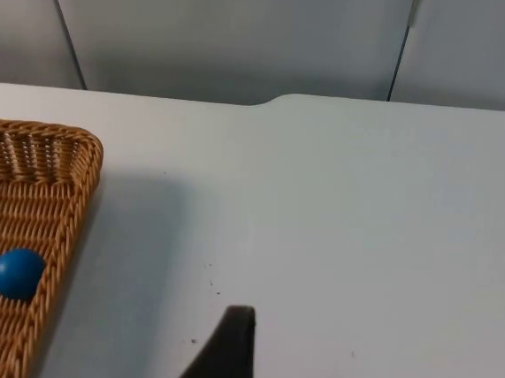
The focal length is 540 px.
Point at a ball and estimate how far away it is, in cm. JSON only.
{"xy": [17, 275], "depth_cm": 44.8}
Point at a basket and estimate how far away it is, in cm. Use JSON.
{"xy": [48, 203], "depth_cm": 53.7}
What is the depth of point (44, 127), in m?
0.53
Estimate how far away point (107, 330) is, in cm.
47.1
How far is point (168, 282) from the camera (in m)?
0.50
